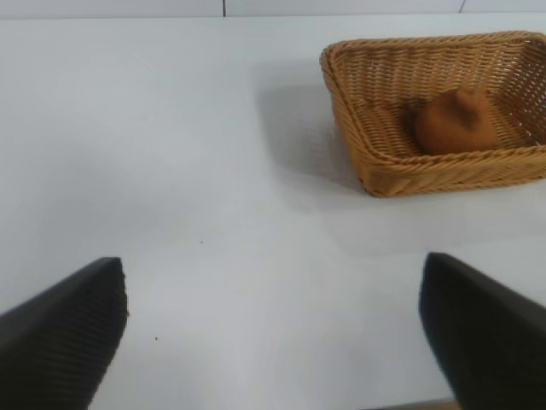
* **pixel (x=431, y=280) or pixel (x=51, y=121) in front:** pixel (x=431, y=280)
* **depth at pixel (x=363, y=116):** 52.7 cm
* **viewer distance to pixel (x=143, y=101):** 54.0 cm
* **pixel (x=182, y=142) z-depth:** 50.4 cm
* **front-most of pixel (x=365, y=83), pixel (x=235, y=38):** pixel (x=365, y=83)
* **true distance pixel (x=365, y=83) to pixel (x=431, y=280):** 44.6 cm
